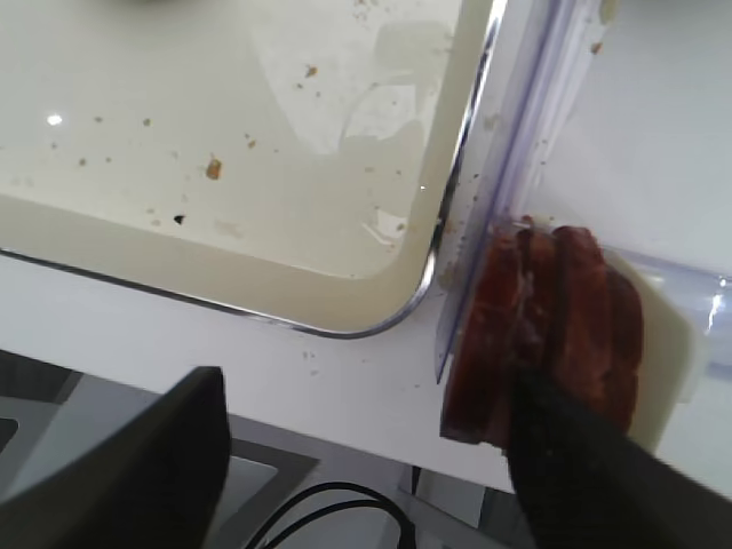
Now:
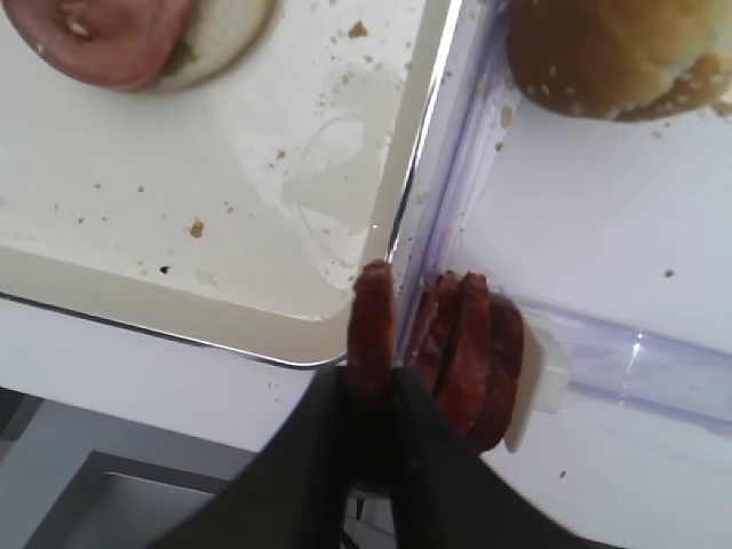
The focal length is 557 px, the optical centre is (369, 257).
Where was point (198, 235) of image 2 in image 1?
[215, 176]
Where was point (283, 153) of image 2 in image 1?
[313, 70]
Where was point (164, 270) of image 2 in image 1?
[178, 220]
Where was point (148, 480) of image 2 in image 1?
hidden
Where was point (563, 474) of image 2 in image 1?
hidden
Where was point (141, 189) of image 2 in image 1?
[146, 121]
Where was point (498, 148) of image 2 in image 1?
[594, 50]
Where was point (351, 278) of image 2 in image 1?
[401, 227]
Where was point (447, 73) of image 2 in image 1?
out of view
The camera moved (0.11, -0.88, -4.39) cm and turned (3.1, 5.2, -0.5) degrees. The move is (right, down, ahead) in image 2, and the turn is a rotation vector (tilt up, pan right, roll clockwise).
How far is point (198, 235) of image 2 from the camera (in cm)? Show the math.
In image 1: (215, 176)
Lens distortion: small
Corrected for the turn = (215, 176) rotated by (-3.1, -5.2, 0.5) degrees = (161, 203)
Disparity in x = 161 - 198 = -37 px
Pixels from centre = 161 - 369 = -208 px
Depth = (focal length * move right - pixels from centre * move ahead) / disparity = (557 * 0.11 - (-208) * (-4.39)) / (-37) = (61.27 - 913.12) / (-37) = -851.85 / (-37) = 23.0 cm
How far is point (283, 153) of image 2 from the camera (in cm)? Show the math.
In image 1: (313, 70)
Lens distortion: small
Corrected for the turn = (313, 70) rotated by (-3.1, -5.2, 0.5) degrees = (264, 100)
Disparity in y = 100 - 153 = -53 px
Pixels from centre = 100 - 257 = -157 px
Depth = (focal length * move down - pixels from centre * move ahead) / disparity = (557 * (-0.88) - (-157) * (-4.39)) / (-53) = (-490.16 - 689.23) / (-53) = -1179.39 / (-53) = 22.3 cm
